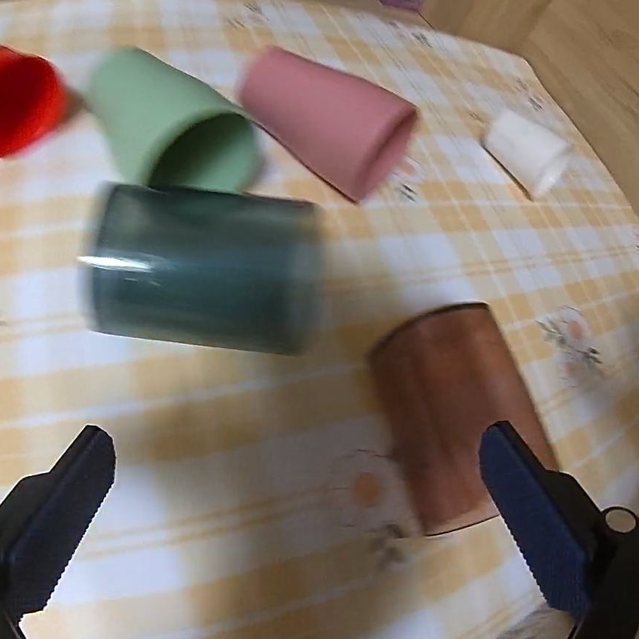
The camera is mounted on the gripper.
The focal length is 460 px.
Q: To grab the brown cup seen at (x=446, y=373) from the side while staying clear of the teal cup seen at (x=192, y=267), approach from its right or left side, camera's view?
[A] left [B] right
A: B
Q: On a slide of this picture viewed from its reverse side, which way from the small white cup seen at (x=524, y=147) is the teal cup seen at (x=192, y=267), left or right?
[A] left [B] right
A: B
Q: Towing the brown cup seen at (x=446, y=373) and the small white cup seen at (x=524, y=147) away from the lens together, is the brown cup seen at (x=446, y=373) the trailing one?
[A] no [B] yes
A: B
Q: Would turning the camera right swing it away from or toward the small white cup seen at (x=524, y=147)?
[A] away from [B] toward
A: B
